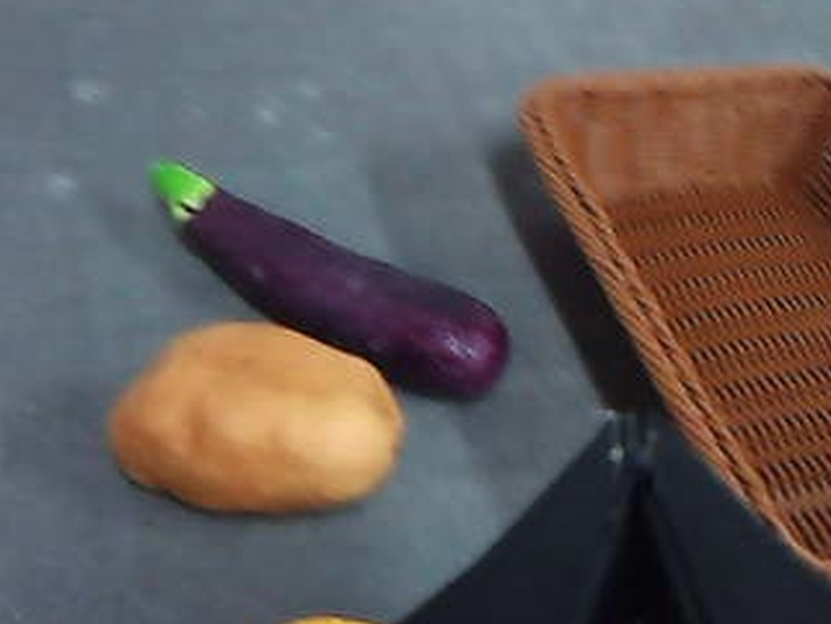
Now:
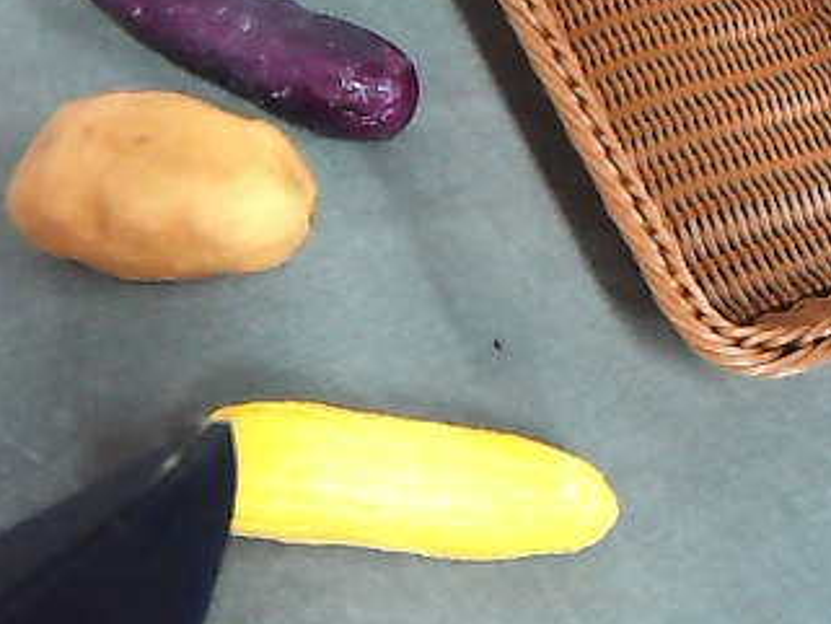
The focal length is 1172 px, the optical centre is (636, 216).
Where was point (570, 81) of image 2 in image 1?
[654, 332]
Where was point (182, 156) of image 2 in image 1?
[281, 376]
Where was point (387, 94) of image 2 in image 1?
[478, 348]
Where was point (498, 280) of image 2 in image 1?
hidden
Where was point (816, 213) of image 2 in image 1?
out of view
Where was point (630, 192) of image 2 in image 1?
[712, 430]
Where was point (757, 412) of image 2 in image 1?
out of view
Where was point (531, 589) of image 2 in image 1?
out of view
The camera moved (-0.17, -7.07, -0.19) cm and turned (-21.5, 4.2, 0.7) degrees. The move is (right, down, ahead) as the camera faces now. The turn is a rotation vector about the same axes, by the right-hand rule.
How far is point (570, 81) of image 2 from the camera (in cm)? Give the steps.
In image 1: (654, 332)
Lens distortion: small
Corrected for the turn = (654, 332) rotated by (21.5, -4.2, -0.7) degrees = (565, -117)
Disparity in y = -117 - 81 = -198 px
Pixels from centre = -117 - 216 = -333 px
Depth = (focal length * move down - pixels from centre * move ahead) / disparity = (1172 * (-7.07) - (-333) * (-0.19)) / (-198) = (-8286.04 - 63.27) / (-198) = -8349.31 / (-198) = 42.2 cm
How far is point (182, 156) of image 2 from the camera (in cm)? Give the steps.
In image 1: (281, 376)
Lens distortion: small
Corrected for the turn = (281, 376) rotated by (21.5, -4.2, -0.7) degrees = (175, -67)
Disparity in y = -67 - 156 = -223 px
Pixels from centre = -67 - 216 = -283 px
Depth = (focal length * move down - pixels from centre * move ahead) / disparity = (1172 * (-7.07) - (-283) * (-0.19)) / (-223) = (-8286.04 - 53.77) / (-223) = -8339.81 / (-223) = 37.4 cm
